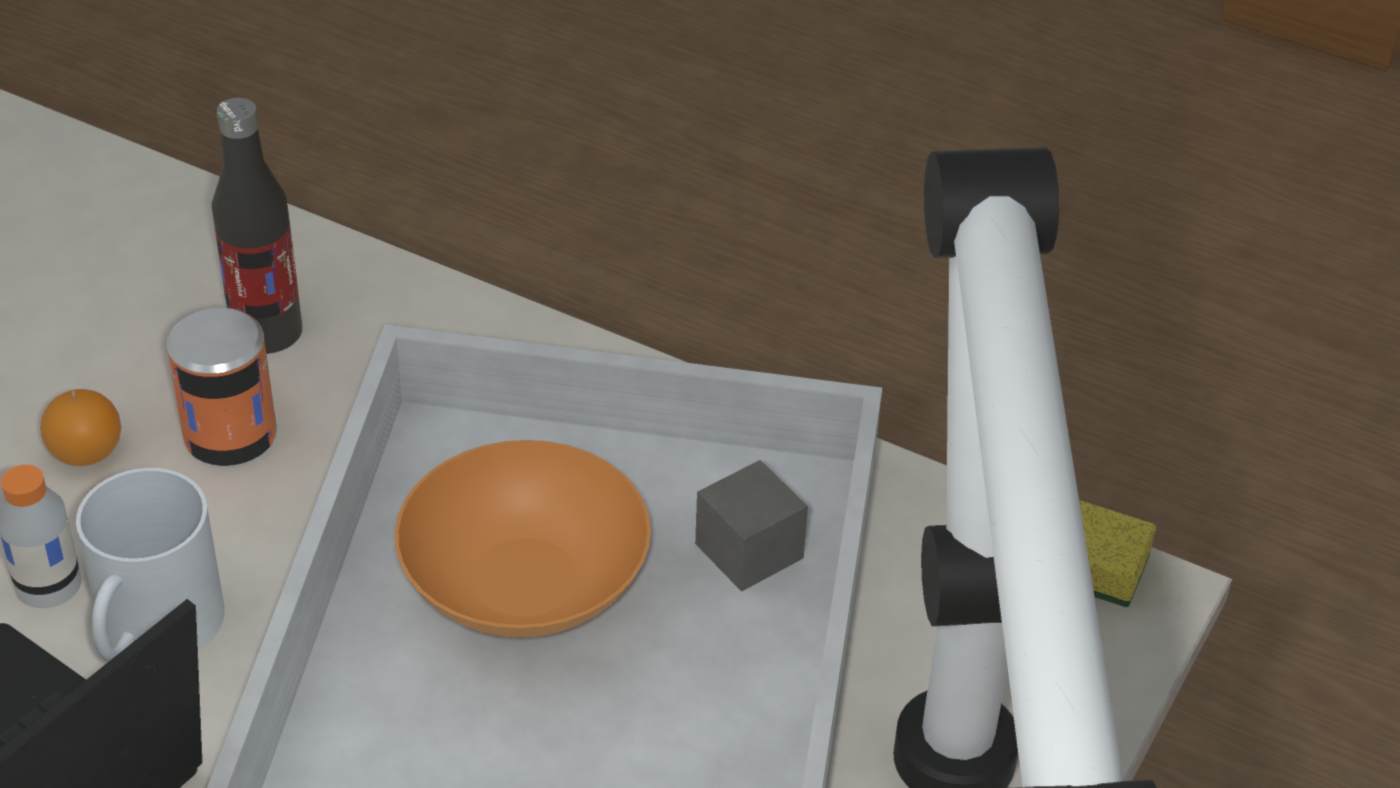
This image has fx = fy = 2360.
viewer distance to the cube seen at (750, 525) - 1.76 metres
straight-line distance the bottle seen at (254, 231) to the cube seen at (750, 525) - 0.47 metres
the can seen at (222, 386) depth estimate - 1.81 metres
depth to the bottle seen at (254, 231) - 1.88 metres
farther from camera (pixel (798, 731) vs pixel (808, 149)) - pixel (808, 149)
